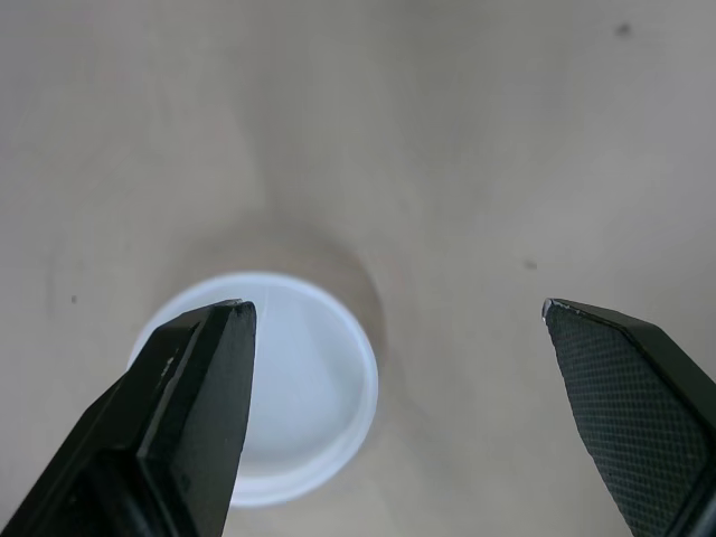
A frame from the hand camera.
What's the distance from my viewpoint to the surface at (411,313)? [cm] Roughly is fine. 11 centimeters
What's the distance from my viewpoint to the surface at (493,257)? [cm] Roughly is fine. 11 centimeters
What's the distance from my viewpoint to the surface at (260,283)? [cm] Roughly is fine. 11 centimeters
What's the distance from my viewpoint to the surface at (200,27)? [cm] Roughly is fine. 10 centimeters
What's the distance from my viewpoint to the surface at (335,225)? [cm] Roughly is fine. 11 centimeters
